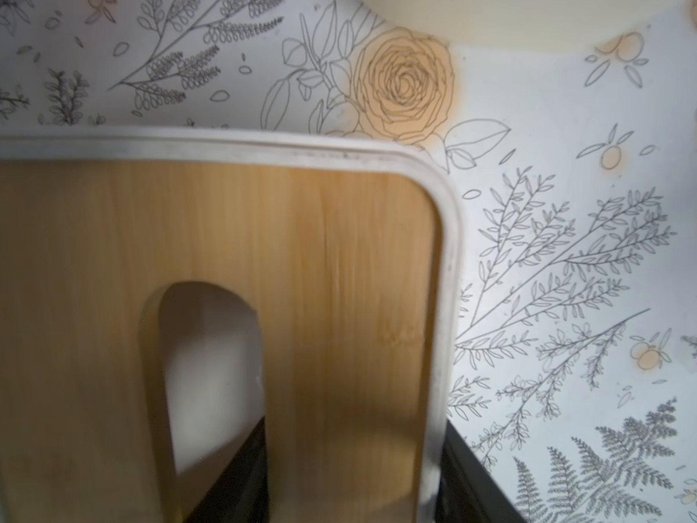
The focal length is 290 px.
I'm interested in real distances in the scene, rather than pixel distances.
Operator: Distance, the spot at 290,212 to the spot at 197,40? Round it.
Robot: 9 centimeters
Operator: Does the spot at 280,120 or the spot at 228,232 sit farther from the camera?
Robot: the spot at 280,120
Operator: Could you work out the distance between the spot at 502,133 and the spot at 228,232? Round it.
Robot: 11 centimeters
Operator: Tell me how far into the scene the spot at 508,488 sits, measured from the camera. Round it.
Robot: 16 centimeters
